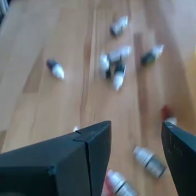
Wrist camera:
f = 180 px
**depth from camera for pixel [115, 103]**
~29.6cm.

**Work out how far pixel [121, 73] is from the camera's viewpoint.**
~30.5cm.

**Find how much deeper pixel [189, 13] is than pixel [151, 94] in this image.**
~7.2cm.

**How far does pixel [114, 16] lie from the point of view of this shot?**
~40.2cm.

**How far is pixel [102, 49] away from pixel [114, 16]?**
~10.1cm.

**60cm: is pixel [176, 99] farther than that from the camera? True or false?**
False.

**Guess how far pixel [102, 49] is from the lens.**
~36.0cm.

